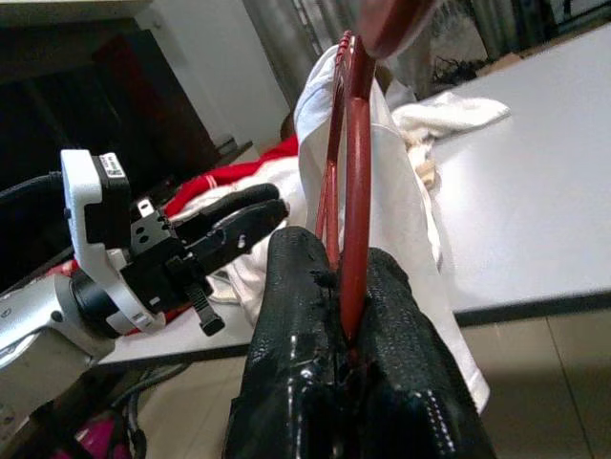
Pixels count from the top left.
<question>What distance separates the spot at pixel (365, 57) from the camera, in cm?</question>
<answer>7.2</answer>
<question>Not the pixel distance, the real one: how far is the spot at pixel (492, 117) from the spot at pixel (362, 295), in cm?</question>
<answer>56.1</answer>
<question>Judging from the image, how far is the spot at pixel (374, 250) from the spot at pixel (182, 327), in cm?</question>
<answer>37.3</answer>
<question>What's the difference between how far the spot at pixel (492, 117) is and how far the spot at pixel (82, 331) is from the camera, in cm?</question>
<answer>31.2</answer>
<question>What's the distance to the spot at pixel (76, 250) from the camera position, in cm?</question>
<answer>19.7</answer>
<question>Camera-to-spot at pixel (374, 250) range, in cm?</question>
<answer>8.3</answer>
